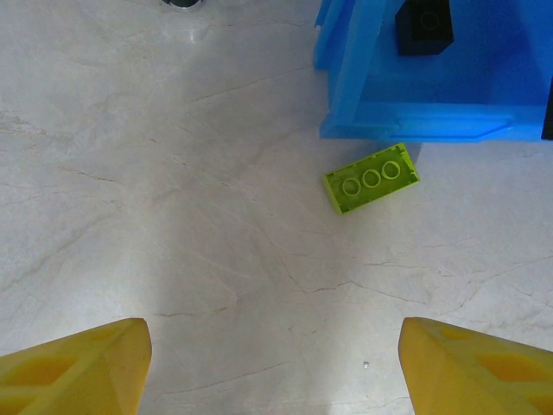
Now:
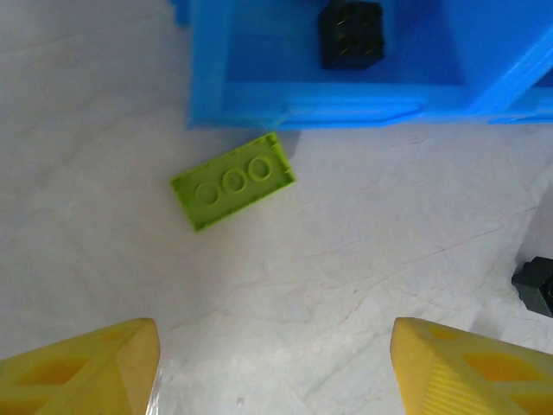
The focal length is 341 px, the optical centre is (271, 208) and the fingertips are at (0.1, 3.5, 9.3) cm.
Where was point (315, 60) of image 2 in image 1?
[429, 89]
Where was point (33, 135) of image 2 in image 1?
[235, 142]
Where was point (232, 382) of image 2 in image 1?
[361, 345]
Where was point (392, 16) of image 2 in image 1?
[482, 58]
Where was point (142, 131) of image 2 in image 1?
[303, 142]
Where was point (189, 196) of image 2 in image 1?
[338, 187]
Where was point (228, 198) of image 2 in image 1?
[366, 191]
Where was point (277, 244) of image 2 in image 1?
[401, 233]
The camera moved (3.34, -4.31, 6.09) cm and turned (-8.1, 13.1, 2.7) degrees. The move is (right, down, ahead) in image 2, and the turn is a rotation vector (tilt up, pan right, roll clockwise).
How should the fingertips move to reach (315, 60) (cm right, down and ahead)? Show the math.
In image 1: (429, 89)
Lens distortion: too large to triangulate
Depth by eye ≈ 20.3 cm
Right of the camera = (x - centre x) × depth / focal length = (315 - 271) × 20.3 / 341 = 2.6 cm
Down from the camera = (y - centre y) × depth / focal length = (60 - 208) × 20.3 / 341 = -8.8 cm
Offset = (right, down, depth) - fingertips = (2.6, -8.8, 20.3) - (0.1, 3.5, 9.3) = (2.5, -12.3, 11.0) cm
Between the fingers? no
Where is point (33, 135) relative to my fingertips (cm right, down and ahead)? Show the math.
In image 1: (235, 142)
Lens distortion: small
Corrected for the turn = (235, 142) rotated by (8.1, -13.1, -2.7) degrees = (145, 89)
Shift in x = 145 - 33 = 112 px
Pixels from centre = 145 - 271 = -126 px
Depth = (focal length × move right - pixels from centre × move ahead) / shift = (341 × 3.34 - (-126) × 6.09) / 112 = (1138.94 - (-767.34)) / 112 = 1906.28 / 112 = 17.0 cm
Right of the camera ≈ -12.0 cm
Down from the camera ≈ -3.7 cm
Offset = (right, down, depth) - fingertips = (-12.0, -3.7, 17.0) - (0.1, 3.5, 9.3) = (-12.1, -7.2, 7.7) cm
Between the fingers? no
